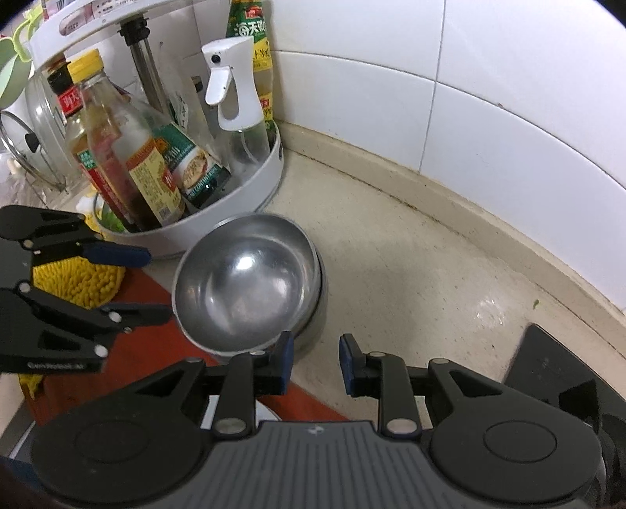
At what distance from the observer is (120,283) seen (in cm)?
31.0

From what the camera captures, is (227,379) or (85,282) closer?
(227,379)

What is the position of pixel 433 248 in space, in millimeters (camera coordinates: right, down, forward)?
(135, -26, 321)

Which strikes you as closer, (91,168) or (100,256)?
(100,256)

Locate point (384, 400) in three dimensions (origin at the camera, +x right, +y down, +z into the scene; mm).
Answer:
(17, 33, 67)

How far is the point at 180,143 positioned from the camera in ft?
0.937

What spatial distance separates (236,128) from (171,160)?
83 millimetres

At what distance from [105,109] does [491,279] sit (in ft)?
1.431

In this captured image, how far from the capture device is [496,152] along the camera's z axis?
23.9 centimetres

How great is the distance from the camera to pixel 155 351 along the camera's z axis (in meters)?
0.258

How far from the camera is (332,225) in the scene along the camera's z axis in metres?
0.346

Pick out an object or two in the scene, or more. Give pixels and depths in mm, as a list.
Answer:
- white round rack [250,188]: 320 mm
- yellow fluffy cloth [78,278]: 297 mm

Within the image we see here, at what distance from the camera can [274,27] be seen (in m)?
0.289

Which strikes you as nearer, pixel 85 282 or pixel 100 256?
pixel 100 256

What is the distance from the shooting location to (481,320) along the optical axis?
0.876 ft

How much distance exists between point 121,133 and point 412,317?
0.332 m

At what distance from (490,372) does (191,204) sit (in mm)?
375

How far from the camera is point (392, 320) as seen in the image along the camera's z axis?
0.275 meters
